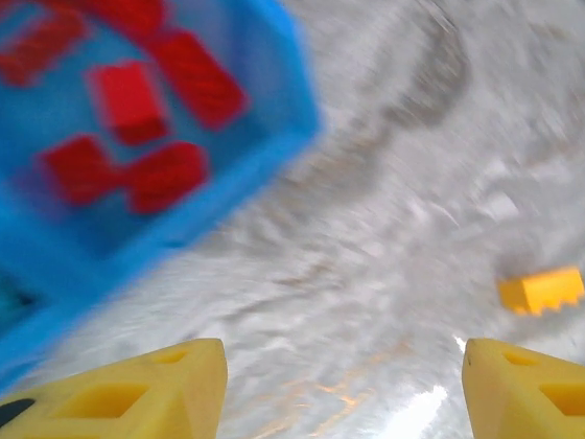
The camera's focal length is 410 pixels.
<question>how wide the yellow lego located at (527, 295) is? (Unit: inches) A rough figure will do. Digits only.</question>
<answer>1</answer>
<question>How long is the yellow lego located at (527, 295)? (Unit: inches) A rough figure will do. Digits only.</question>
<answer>2</answer>
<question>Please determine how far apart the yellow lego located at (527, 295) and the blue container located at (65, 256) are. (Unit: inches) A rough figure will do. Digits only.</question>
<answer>11</answer>
